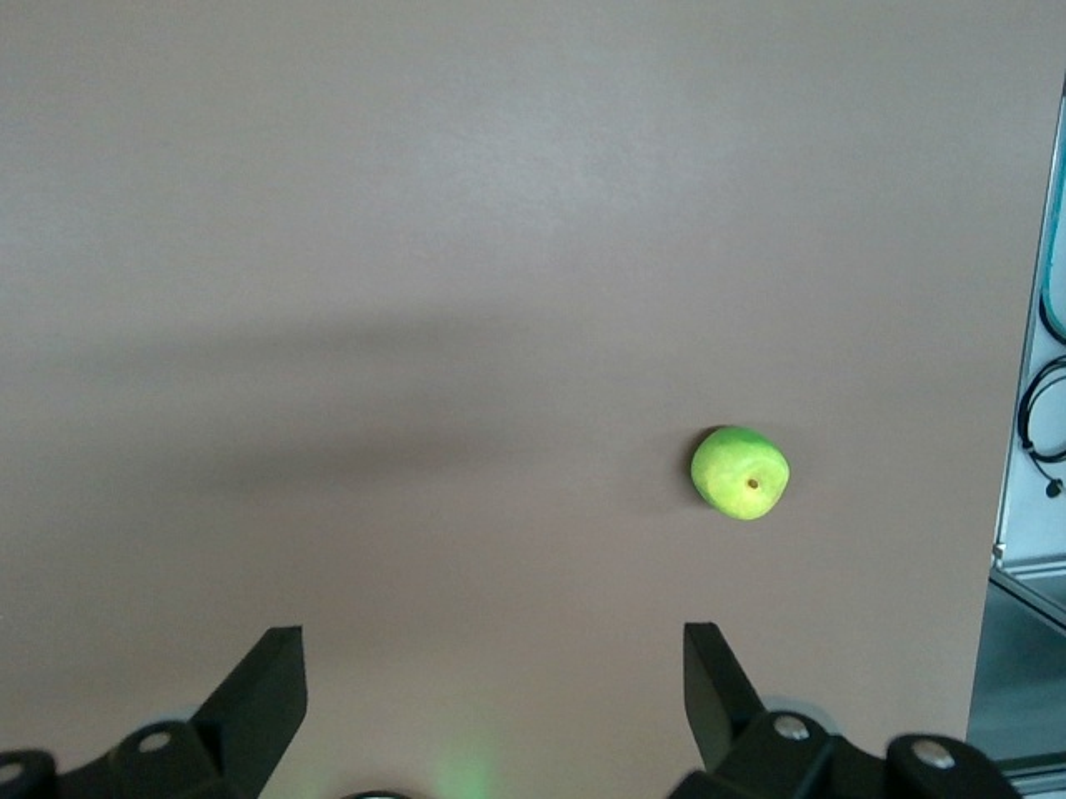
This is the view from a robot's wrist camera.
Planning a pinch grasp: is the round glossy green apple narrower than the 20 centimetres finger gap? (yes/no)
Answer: yes
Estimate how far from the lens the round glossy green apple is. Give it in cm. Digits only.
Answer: 55.3
